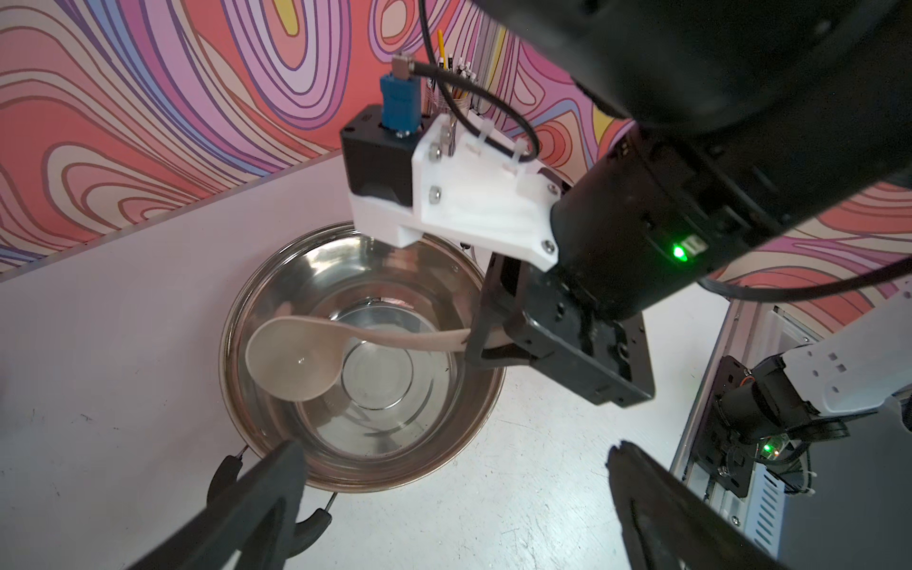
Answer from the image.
1. The pot handle: left or right of the hand?
(A) right
(B) left
B
2. How far forward until the jaws are level with the pot handle?
(A) 12 cm
(B) 6 cm
B
3. The pot handle: how far above or below the gripper axis, as the wrist camera sees it?
(A) 15 cm down
(B) 15 cm up
A
